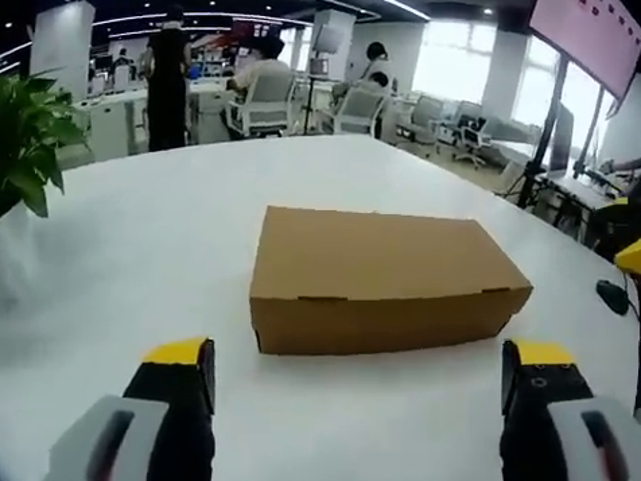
[INFO] the plain brown cardboard shoe box at (376, 279) depth estimate (inches): 9.8
[INFO] estimated depth of point (485, 51) (inches): 133.6
[INFO] point (138, 104) camera distance (inches): 93.1
[INFO] closer: point (593, 182) or point (364, 270): point (364, 270)
[INFO] farther from camera (point (348, 243) vs point (204, 173)): point (204, 173)
[INFO] the plain brown cardboard shoe box at (376, 279) distance from point (138, 104) (inches): 130.0
[INFO] estimated 3D distance, point (395, 119) to point (204, 173) (inches): 157.3
[INFO] estimated 3D distance, point (593, 182) to point (485, 51) (inches): 152.7
